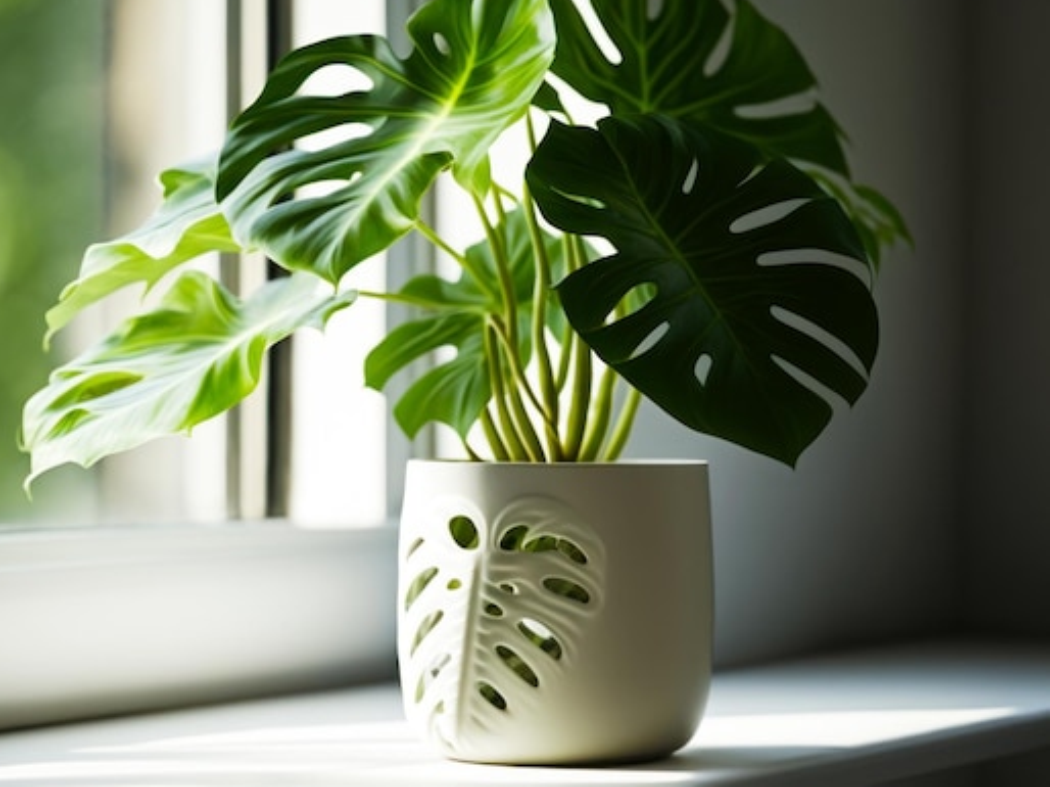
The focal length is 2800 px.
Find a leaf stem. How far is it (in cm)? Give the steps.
Position in the image: (542, 313)
Edge pixels: (526, 117), (558, 460)
Apparent size = √((558 - 526)² + (460 - 117)²) = 344 px
Real size ≈ 17.0 cm
Depth = focal length · real size / apparent size = 2800 · 17.0 / 344 = 138.4 cm
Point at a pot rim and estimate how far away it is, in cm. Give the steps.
Position in the image: (570, 465)
Edge pixels: (407, 463), (707, 465)
Apparent size = √((707 - 407)² + (465 - 463)²) = 300 px
Real size ≈ 14.5 cm
Depth = focal length · real size / apparent size = 2800 · 14.5 / 300 = 135.3 cm
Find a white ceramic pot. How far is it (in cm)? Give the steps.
Position in the image: (554, 610)
Edge pixels: (399, 618), (709, 602)
Apparent size = √((709 - 399)² + (618 - 602)²) = 310 px
Real size ≈ 14.8 cm
Depth = focal length · real size / apparent size = 2800 · 14.8 / 310 = 133.7 cm
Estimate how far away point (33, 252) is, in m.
1.63
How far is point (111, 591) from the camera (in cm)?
154.2
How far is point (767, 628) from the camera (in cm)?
181.4
